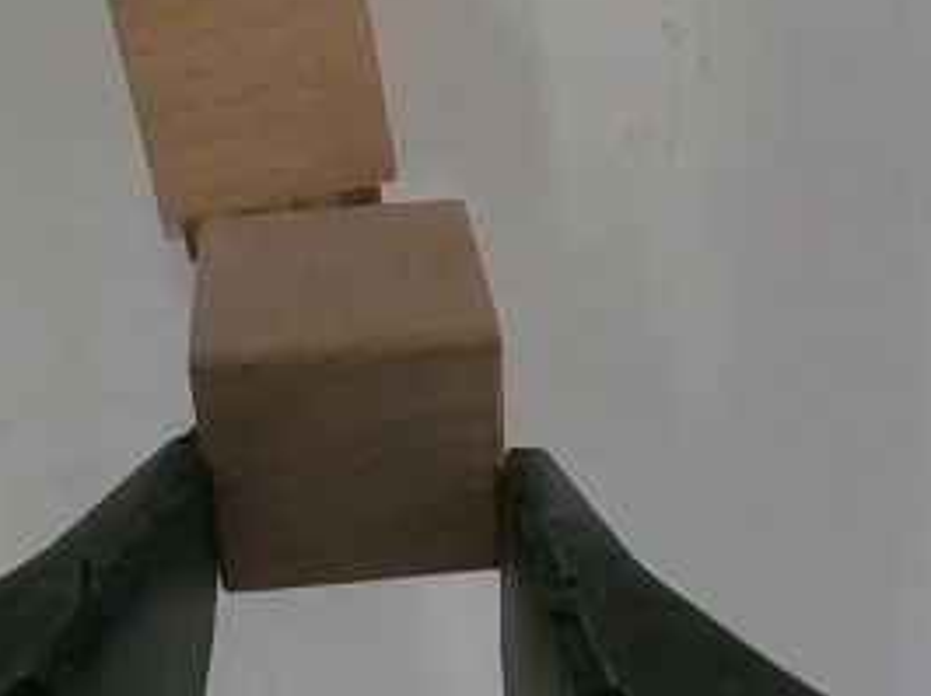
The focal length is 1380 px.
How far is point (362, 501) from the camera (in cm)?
14.1
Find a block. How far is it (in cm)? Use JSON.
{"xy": [348, 351], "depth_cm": 13.4}
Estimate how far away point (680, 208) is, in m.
0.29
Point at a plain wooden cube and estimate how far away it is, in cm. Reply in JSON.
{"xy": [246, 36], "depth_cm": 16.3}
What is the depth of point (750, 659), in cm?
8.7
